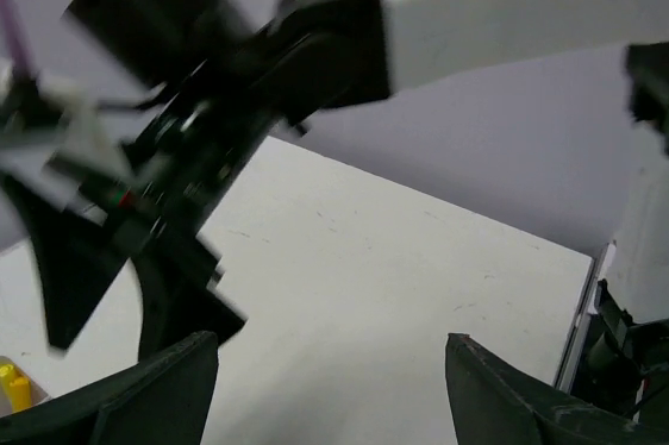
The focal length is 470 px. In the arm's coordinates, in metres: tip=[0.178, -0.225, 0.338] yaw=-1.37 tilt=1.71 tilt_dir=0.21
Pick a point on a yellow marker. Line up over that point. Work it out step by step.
Yellow marker: pixel (14, 383)
Going straight down, the gripper lands: below the image
Offset right in the image ≈ -0.236 m
Offset up in the image ≈ 0.116 m
Image right, in the arm's axes = (cos(yaw), sin(yaw)) = (cos(-1.37), sin(-1.37)) = (0.199, -0.980)
Image up, in the arm's axes = (-sin(yaw), cos(yaw)) = (0.980, 0.199)
Move = offset right × image right + offset up × image up = -0.236 × (0.199, -0.980) + 0.116 × (0.980, 0.199) = (0.067, 0.254) m
New position = tip + move = (0.178, -0.225) + (0.067, 0.254) = (0.245, 0.029) m
Distance to move = √(0.067² + 0.254²) = 0.263 m
Already lined up (within 0.02 m)? 0.263 ≥ 0.02, so no
